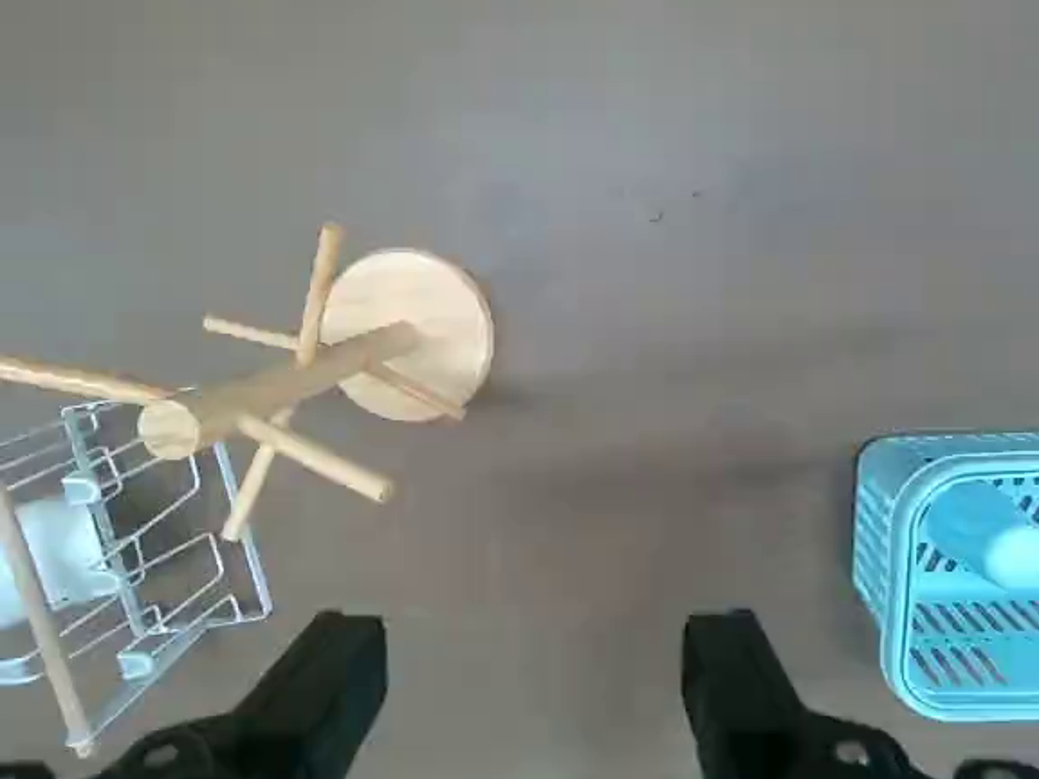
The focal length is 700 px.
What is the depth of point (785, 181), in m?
0.573
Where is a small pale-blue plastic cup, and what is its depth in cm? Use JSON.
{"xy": [996, 536], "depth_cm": 55.3}
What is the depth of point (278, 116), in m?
0.571
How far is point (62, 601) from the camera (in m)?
0.521
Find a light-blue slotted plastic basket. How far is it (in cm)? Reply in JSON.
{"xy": [919, 671], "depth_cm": 54.4}
